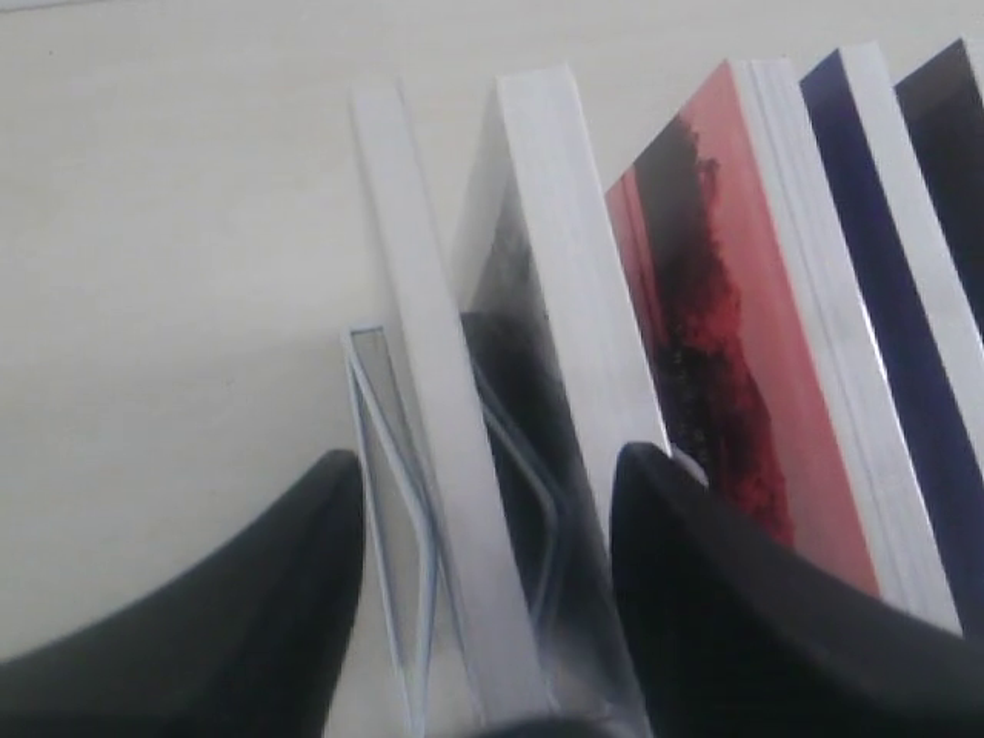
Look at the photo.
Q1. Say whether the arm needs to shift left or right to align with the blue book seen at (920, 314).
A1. Right.

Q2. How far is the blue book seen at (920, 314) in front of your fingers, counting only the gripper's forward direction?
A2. 2.7 inches.

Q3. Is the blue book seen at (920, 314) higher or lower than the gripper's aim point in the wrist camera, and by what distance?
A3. Up by 0.5 inches.

